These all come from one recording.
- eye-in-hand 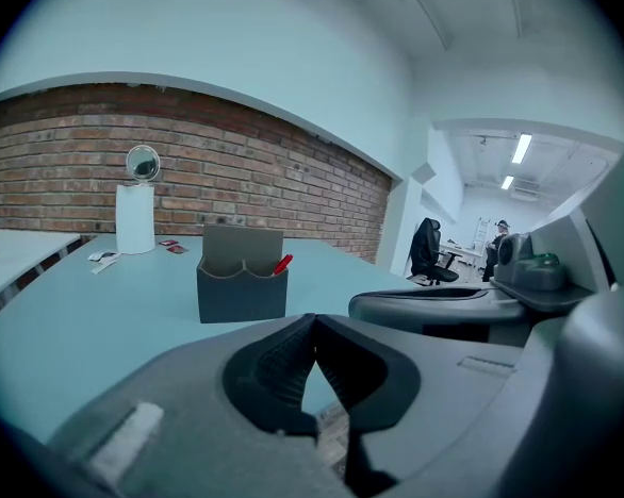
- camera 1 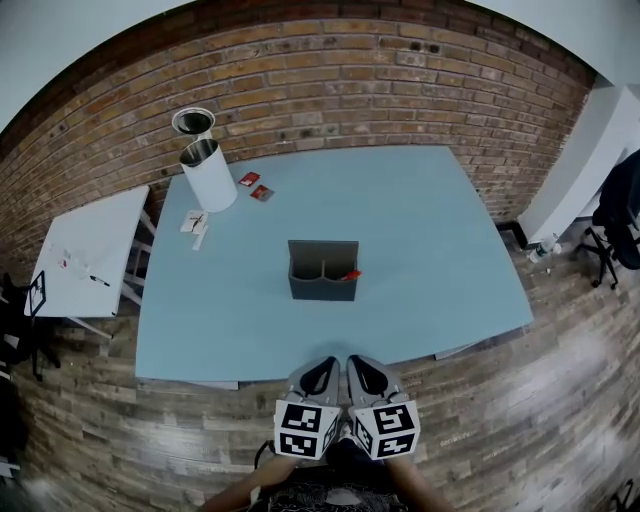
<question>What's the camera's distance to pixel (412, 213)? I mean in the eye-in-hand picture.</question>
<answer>1504 mm</answer>
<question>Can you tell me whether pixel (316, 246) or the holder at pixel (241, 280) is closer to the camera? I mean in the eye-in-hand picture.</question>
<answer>The holder at pixel (241, 280)</answer>
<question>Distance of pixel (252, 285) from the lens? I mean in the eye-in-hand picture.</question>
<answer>262 mm</answer>
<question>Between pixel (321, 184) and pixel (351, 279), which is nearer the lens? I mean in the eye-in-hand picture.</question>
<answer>Pixel (351, 279)</answer>
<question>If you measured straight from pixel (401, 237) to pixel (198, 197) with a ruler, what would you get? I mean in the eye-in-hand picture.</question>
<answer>1669 mm</answer>
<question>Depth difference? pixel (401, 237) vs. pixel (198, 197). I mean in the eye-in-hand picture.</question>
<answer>877 mm</answer>
